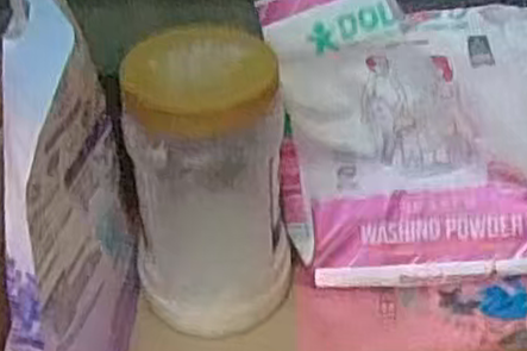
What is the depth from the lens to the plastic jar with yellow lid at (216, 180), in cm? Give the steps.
Opposite edges: (197, 24), (214, 336)
True size across the line of sight: about 19.8 cm
Size in the image = sqrt((214 - 197)^2 + (336 - 24)^2) = 312 px
Focal length: about 930 px
Depth = focal length * true size / size in the image = 930 * 19.8 / 312 = 59.0 cm
